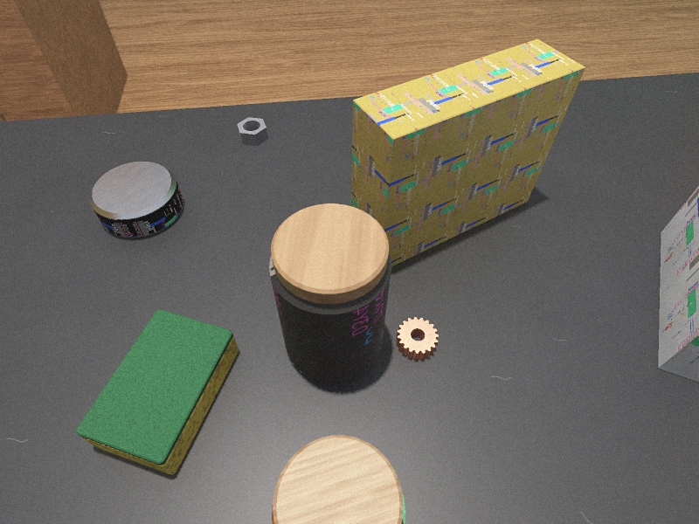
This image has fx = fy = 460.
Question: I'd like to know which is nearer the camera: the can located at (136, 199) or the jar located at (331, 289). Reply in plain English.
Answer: The jar, it seems.

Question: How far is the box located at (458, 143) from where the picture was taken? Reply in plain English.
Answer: It's roughly 36.8 cm from the lens.

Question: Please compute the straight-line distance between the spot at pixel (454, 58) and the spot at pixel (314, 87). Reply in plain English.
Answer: 61.8 cm or so.

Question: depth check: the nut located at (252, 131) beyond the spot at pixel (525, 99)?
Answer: yes

